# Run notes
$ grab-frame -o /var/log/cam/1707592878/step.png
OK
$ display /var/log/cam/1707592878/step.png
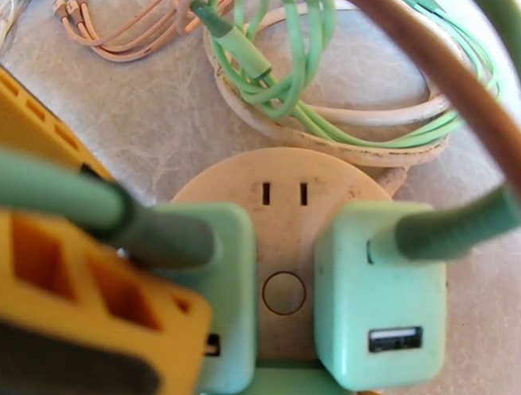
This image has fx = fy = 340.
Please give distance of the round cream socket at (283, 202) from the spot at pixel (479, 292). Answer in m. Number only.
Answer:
0.108
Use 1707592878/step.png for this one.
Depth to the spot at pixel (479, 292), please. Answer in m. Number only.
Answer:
0.130
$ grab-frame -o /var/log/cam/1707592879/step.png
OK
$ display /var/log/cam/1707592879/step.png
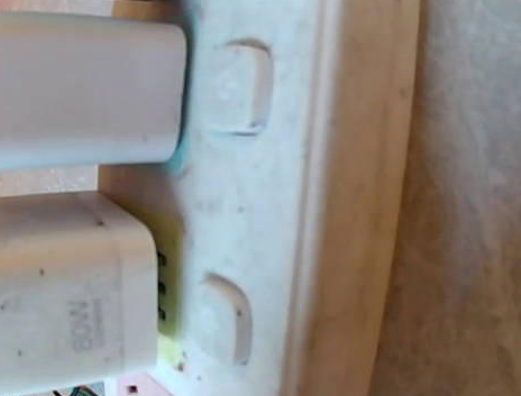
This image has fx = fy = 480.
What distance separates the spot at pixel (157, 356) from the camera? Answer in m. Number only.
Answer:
0.102
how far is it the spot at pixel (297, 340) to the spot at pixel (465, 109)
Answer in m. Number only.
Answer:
0.050
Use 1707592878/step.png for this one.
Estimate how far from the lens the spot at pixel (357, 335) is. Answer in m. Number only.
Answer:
0.062
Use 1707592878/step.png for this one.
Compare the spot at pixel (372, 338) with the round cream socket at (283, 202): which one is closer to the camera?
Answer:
spot at pixel (372, 338)
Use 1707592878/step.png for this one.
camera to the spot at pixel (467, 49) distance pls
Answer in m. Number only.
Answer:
0.158
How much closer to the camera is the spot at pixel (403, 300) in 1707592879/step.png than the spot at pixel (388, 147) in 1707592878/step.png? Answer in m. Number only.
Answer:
0.047
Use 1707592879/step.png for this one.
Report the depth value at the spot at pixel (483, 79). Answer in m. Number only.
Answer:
0.076
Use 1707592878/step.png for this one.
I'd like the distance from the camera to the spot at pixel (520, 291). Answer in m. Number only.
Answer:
0.129
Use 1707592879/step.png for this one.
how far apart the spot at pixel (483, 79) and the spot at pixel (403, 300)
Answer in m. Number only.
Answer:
0.046
